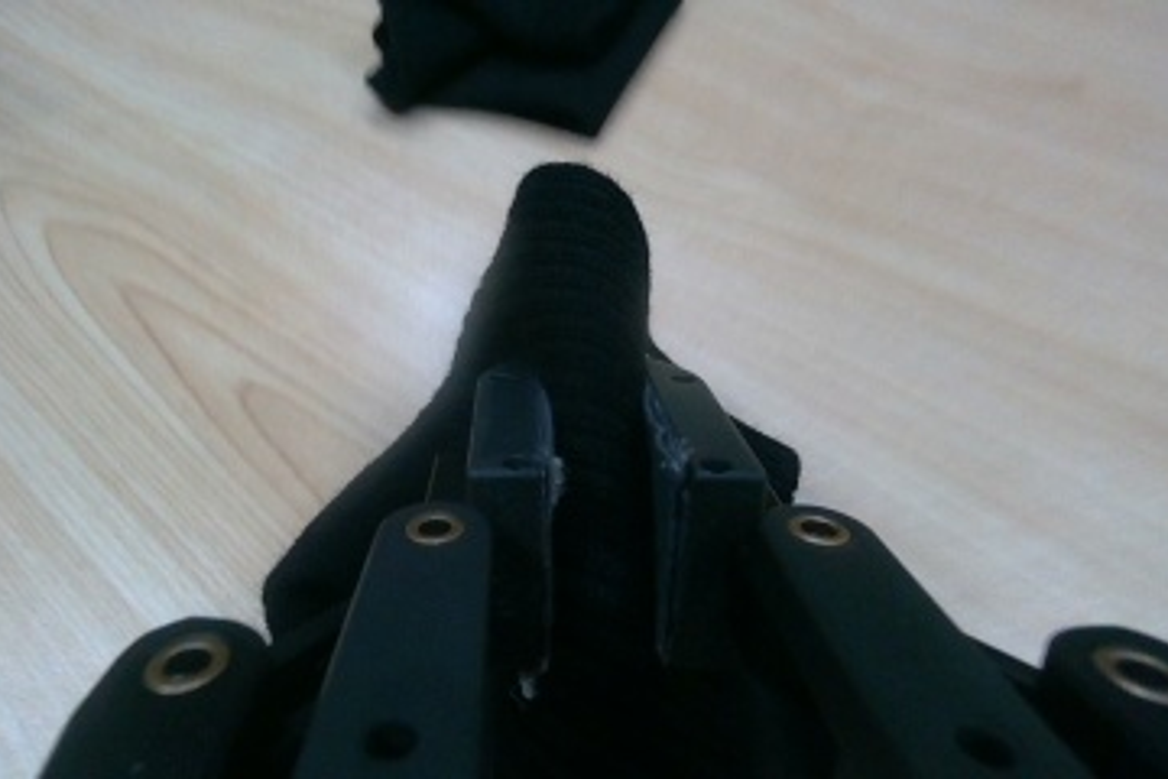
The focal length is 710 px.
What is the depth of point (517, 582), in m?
0.076
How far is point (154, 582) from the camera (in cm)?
14.0
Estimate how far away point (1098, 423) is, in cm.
14.9
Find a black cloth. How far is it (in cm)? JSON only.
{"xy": [533, 60], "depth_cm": 21.1}
